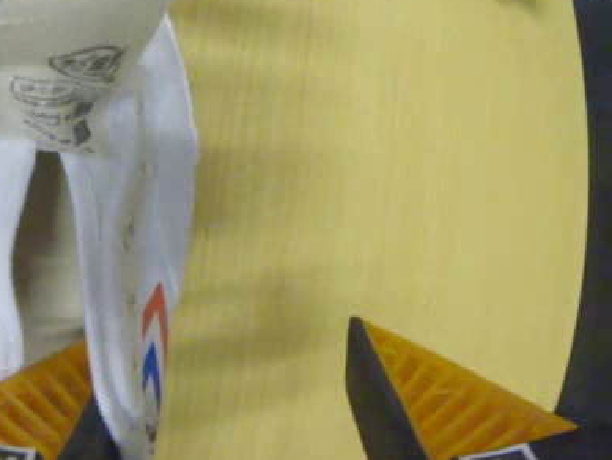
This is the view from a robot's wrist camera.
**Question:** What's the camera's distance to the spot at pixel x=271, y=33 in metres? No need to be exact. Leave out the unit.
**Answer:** 0.22

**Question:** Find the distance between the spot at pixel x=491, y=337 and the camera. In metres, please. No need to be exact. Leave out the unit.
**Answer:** 0.34

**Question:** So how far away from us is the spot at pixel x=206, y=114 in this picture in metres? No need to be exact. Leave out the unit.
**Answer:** 0.21

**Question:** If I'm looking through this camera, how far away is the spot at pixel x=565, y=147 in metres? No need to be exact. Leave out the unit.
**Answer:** 0.39

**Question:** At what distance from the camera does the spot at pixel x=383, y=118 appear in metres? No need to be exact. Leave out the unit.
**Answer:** 0.27

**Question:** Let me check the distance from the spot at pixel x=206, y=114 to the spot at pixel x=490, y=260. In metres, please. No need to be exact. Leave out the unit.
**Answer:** 0.22

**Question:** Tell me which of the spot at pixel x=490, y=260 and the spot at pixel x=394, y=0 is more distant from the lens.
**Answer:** spot at pixel x=490, y=260

